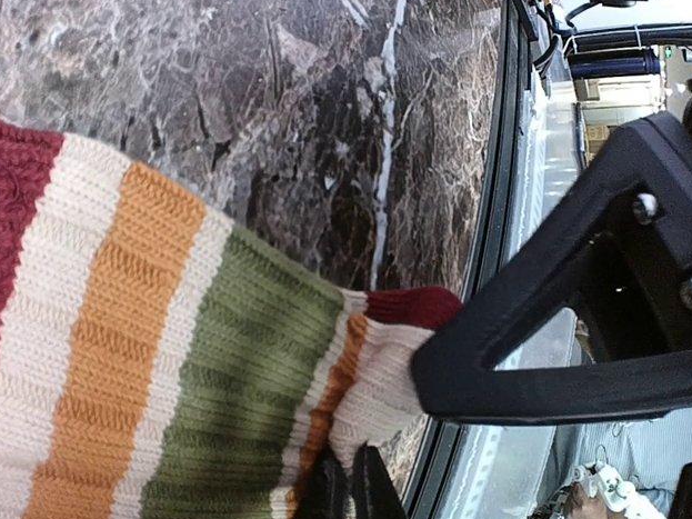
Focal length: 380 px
**Estimate the camera's range to the striped sock at (x=162, y=360).
A) 40 millimetres B) 28 millimetres C) 57 millimetres D) 80 millimetres**
C

**Give the depth of pixel (x=328, y=205) relative to the camera.
A) 162 millimetres B) 102 millimetres C) 64 millimetres D) 260 millimetres**
B

**Depth estimate for pixel (x=207, y=168), please.
A) 145 millimetres B) 37 millimetres C) 73 millimetres D) 286 millimetres**
C

**Give me the range from the camera to pixel (x=648, y=331).
A) 94 millimetres B) 156 millimetres**
A

**Which is further off, pixel (x=568, y=135) or pixel (x=607, y=392)?
A) pixel (x=607, y=392) B) pixel (x=568, y=135)**
B

